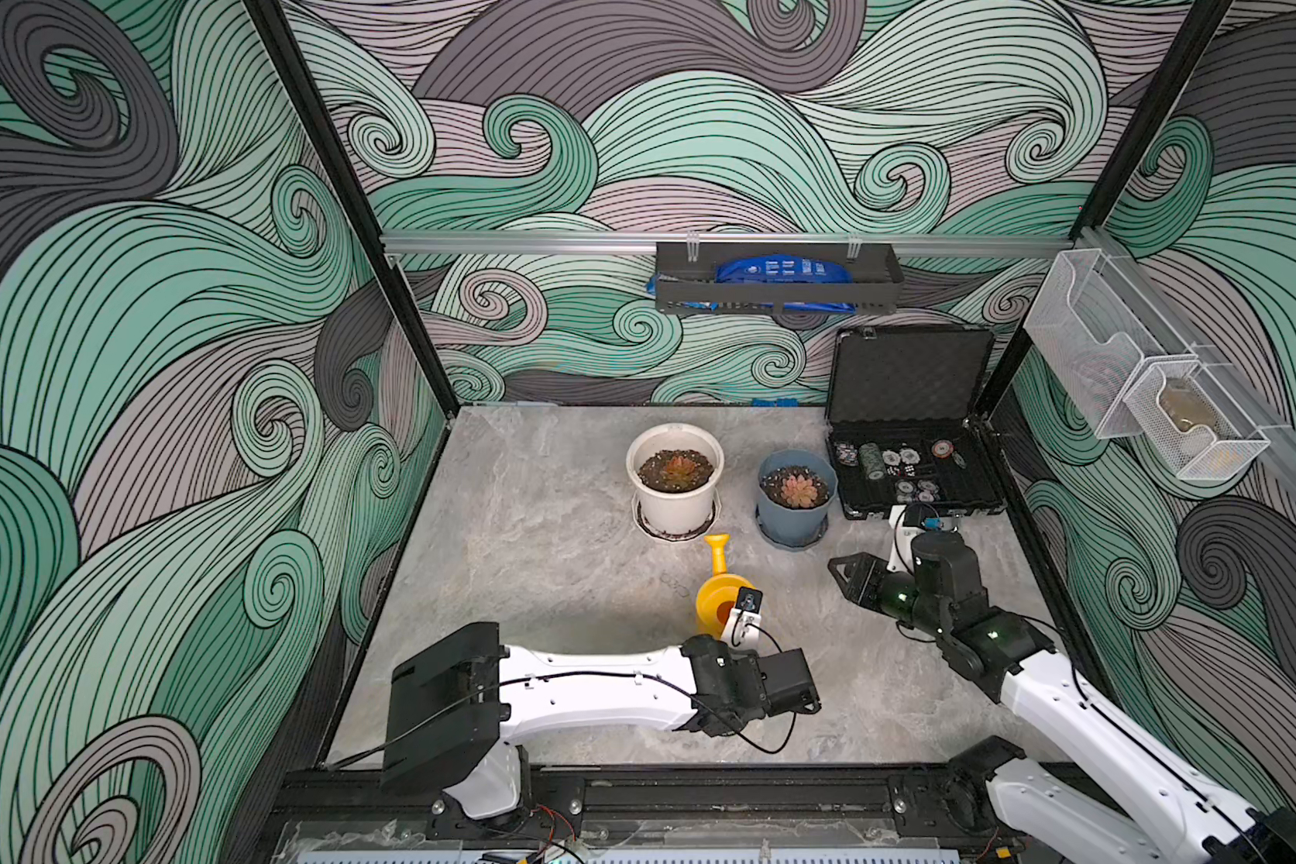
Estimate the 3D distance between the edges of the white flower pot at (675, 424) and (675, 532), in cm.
19.5
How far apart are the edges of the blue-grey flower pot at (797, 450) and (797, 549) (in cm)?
17.5
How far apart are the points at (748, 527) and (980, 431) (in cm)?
57.9
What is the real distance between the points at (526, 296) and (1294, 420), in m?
1.123
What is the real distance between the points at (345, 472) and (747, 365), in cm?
77.1
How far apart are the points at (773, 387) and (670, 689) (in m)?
0.840
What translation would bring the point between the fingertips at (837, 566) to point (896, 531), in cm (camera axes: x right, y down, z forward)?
5.4, -6.3, -9.0
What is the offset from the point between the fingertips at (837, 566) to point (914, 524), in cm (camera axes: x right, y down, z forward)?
7.4, -7.3, -9.6
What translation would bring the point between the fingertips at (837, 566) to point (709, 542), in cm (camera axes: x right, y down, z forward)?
-18.4, -2.4, 7.0
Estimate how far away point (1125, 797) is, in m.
0.463
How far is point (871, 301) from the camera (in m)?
0.930
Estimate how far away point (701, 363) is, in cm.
120.1
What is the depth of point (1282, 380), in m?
0.648
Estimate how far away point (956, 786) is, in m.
0.662
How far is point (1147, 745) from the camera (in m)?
0.466
